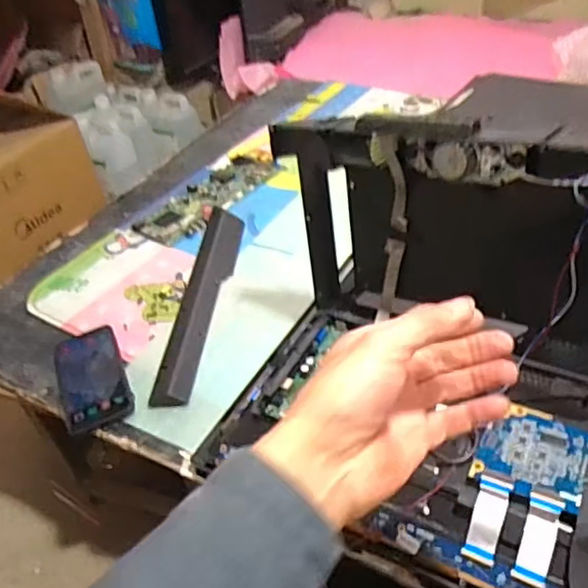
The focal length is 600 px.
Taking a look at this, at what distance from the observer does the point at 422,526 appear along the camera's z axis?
52.8 centimetres

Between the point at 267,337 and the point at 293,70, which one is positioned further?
the point at 293,70

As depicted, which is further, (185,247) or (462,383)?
(185,247)

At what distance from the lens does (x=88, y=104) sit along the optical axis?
5.149ft

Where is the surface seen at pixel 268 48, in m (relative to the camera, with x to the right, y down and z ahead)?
(-0.069, -0.670, 1.641)

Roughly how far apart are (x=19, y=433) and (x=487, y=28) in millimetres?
1655

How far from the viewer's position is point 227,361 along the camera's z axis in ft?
2.452

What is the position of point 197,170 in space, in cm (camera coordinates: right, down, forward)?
(-17.9, -22.9, 111.9)

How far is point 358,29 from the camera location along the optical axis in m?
1.782

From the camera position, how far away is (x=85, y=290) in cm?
87.6

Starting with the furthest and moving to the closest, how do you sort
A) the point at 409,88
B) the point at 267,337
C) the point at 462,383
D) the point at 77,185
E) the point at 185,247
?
the point at 409,88 > the point at 77,185 > the point at 185,247 > the point at 267,337 > the point at 462,383

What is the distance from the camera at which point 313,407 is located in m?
0.301

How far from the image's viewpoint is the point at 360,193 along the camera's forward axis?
0.672 metres

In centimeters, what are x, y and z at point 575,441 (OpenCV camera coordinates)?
(25.1, 13.1, 53.8)

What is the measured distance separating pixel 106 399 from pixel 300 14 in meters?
1.353

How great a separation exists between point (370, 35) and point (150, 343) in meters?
1.355

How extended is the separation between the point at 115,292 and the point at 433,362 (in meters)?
0.594

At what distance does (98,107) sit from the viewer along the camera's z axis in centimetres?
158.2

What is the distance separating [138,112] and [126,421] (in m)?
1.099

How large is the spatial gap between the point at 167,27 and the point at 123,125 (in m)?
0.289

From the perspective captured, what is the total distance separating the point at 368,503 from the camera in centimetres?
31.1

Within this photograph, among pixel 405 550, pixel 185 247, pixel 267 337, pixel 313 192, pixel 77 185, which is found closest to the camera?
pixel 405 550

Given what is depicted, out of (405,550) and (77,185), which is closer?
(405,550)
